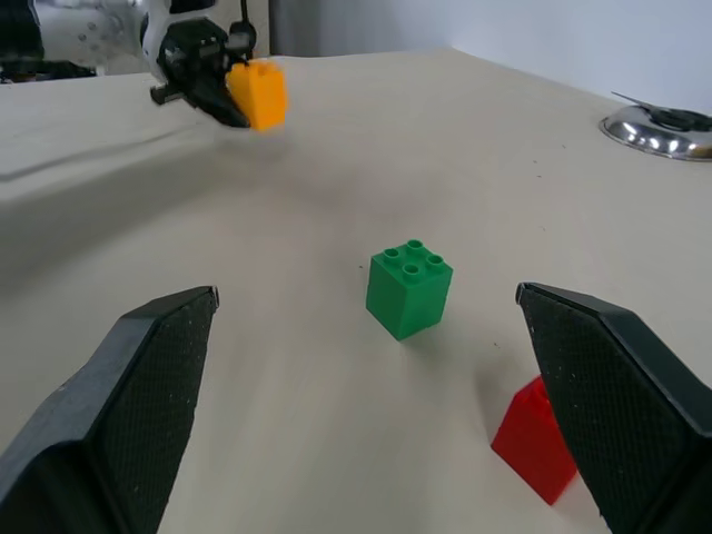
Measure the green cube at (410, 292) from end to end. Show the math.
True span ≈ 4.8 cm
Edge pixels: (391, 248), (426, 326)
Span in pixels = sqrt((426 - 391)^2 + (326 - 248)^2) = 85 px
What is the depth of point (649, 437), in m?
0.062
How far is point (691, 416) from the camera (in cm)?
5.6
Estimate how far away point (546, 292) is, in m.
0.092
